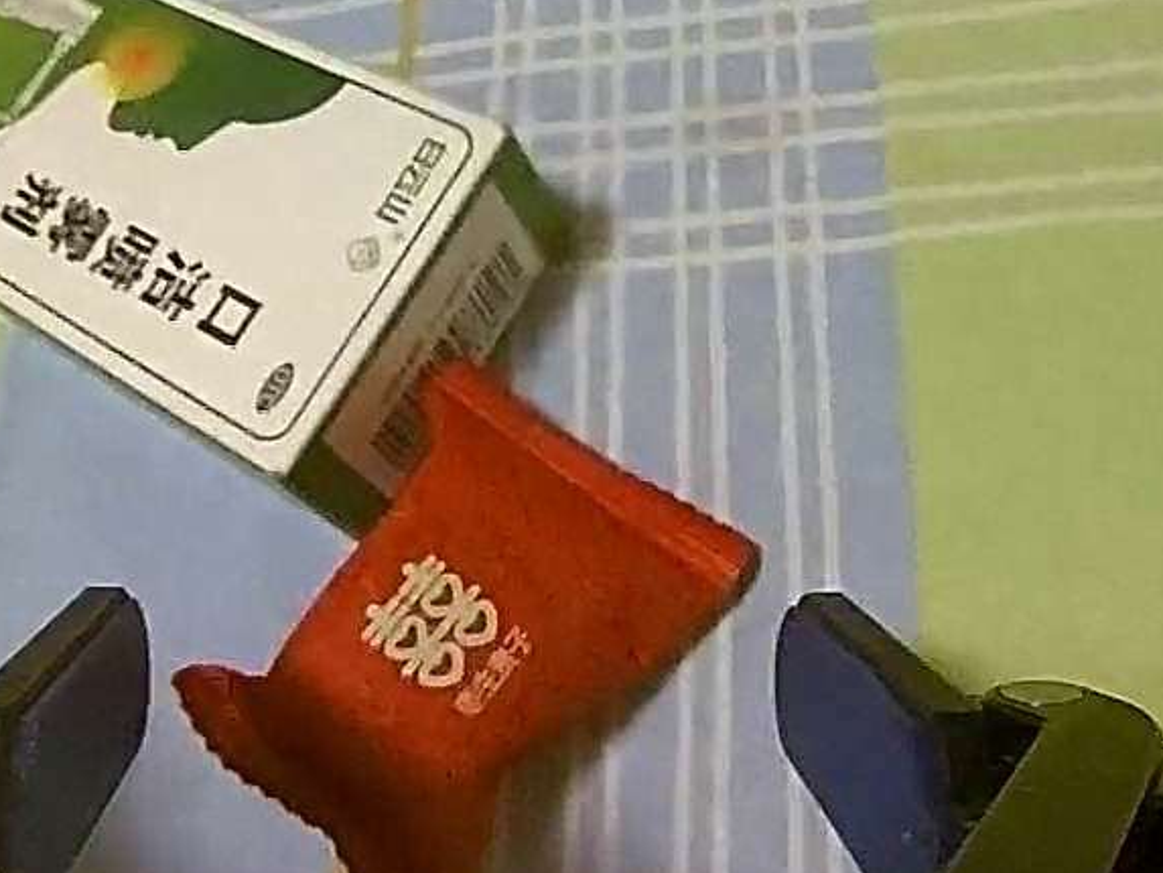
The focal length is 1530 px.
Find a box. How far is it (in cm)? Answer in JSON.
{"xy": [220, 214], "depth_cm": 20.9}
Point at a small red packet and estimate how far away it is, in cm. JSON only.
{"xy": [524, 579], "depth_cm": 18.2}
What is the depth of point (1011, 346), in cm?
19.7
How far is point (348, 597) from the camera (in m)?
0.183
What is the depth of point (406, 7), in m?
0.252
